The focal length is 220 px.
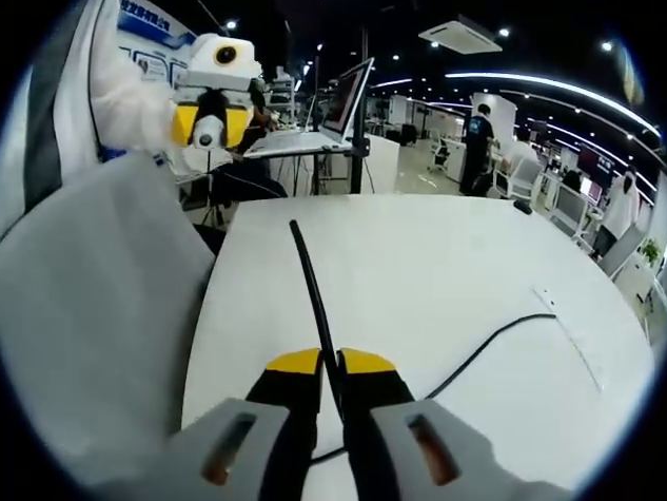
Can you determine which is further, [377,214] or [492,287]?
[377,214]

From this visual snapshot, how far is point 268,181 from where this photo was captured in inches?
48.28

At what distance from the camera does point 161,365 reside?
0.184 m

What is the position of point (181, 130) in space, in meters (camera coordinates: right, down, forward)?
(-0.102, -0.081, 0.107)

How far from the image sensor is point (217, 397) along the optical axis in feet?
0.545

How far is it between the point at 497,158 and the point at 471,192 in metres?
0.745

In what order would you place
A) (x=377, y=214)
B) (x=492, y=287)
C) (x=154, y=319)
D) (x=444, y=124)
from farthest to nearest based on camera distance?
(x=444, y=124), (x=377, y=214), (x=492, y=287), (x=154, y=319)

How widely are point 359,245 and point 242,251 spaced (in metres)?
0.214

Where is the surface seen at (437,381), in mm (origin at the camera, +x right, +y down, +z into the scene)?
(112, 140, 189)

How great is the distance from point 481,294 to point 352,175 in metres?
0.558

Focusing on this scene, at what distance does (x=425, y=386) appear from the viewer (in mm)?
186

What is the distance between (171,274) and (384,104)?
6.277 meters

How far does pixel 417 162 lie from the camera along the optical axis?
4.413m

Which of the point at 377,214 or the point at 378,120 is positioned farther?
the point at 378,120

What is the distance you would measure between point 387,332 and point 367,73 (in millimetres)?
543

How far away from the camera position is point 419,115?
4.661 metres

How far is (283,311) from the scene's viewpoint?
0.891 feet

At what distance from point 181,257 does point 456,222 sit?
60.6 cm

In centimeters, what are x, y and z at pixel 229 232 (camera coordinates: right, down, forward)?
(-22.0, -3.8, 43.2)

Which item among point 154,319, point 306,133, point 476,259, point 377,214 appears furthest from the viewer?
point 306,133

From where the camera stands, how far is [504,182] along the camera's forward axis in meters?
1.967

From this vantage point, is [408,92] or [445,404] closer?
[445,404]

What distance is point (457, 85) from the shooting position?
3.886m
